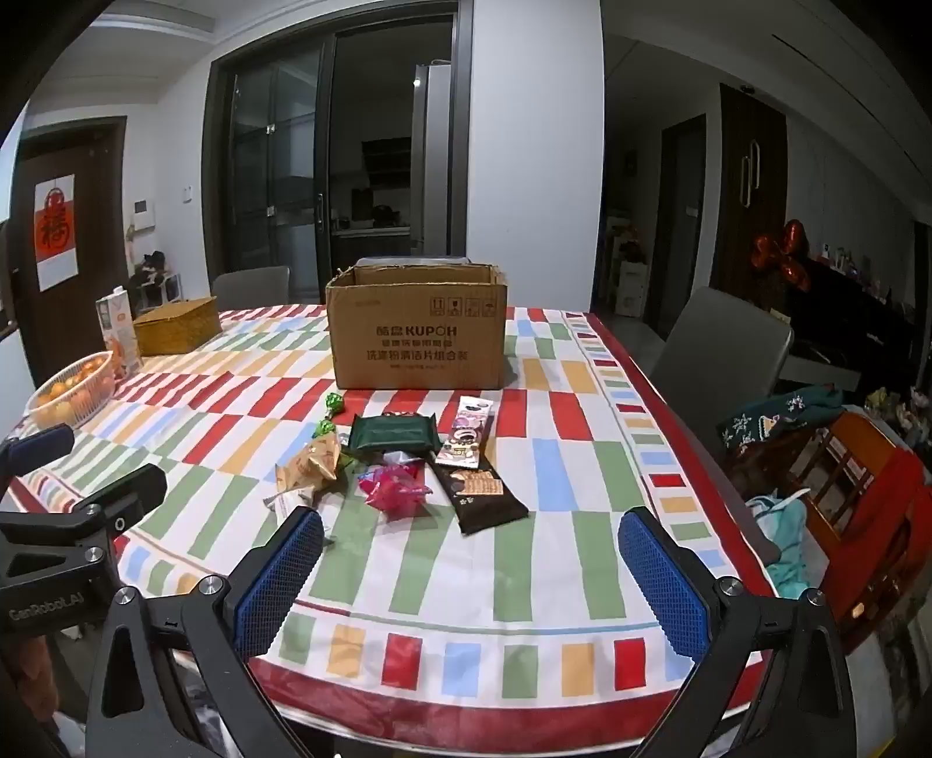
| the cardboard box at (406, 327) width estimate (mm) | 229 |
